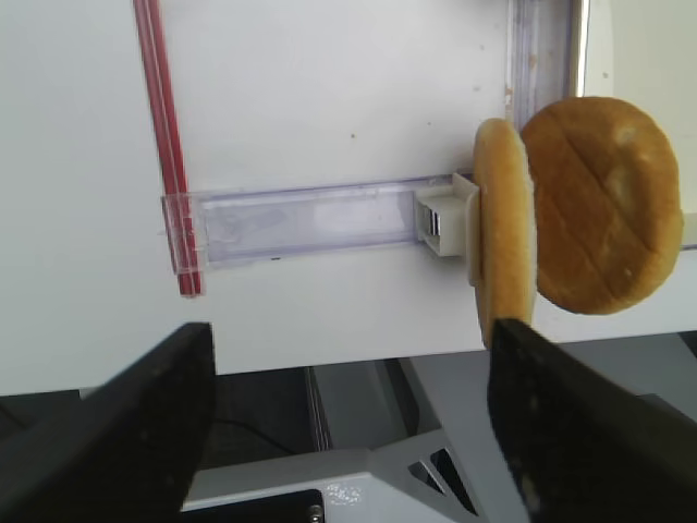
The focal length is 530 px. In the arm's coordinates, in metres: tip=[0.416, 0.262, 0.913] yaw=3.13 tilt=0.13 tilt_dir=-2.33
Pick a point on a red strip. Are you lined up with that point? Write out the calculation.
Red strip: pixel (148, 22)
Going straight down, the gripper lands at: (322, 210)
Gap right in the image ≈ -0.073 m
Gap up in the image ≈ 0.085 m
Image right, in the arm's axes = (cos(yaw), sin(yaw)) = (cos(3.13), sin(3.13)) = (-1.000, 0.012)
Image up, in the arm's axes = (-sin(yaw), cos(yaw)) = (-0.012, -1.000)
Move = gap right × image right + gap up × image up = -0.073 × (-1.000, 0.012) + 0.085 × (-0.012, -1.000) = (0.072, -0.086) m
New position = tip + move = (0.416, 0.262) + (0.072, -0.086) = (0.488, 0.176) m
Length of the move = √(0.072² + (-0.086)²) = 0.112 m
Lined up (within 0.02 m)? 0.112 ≥ 0.02, so no
